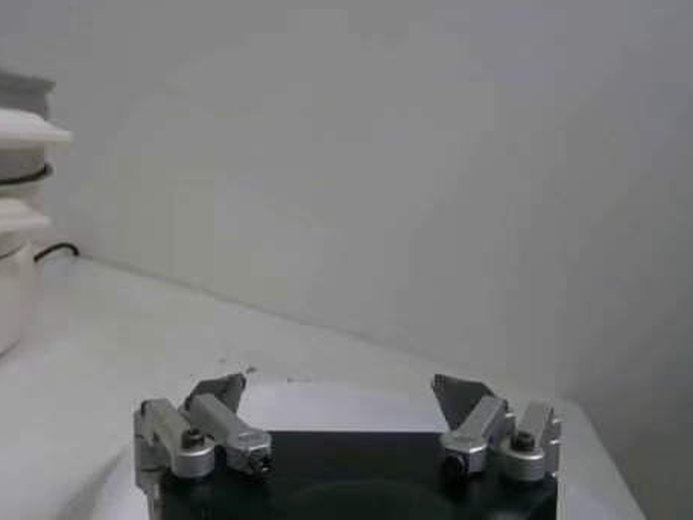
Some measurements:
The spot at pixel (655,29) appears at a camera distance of 49 cm.
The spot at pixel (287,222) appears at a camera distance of 59 cm.
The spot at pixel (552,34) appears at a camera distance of 50 cm.
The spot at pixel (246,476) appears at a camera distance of 14 cm.
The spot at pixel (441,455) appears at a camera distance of 15 cm.
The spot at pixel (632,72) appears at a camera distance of 50 cm.
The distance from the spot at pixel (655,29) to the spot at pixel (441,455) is 50 cm.
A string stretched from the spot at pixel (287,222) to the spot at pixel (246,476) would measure 47 cm.
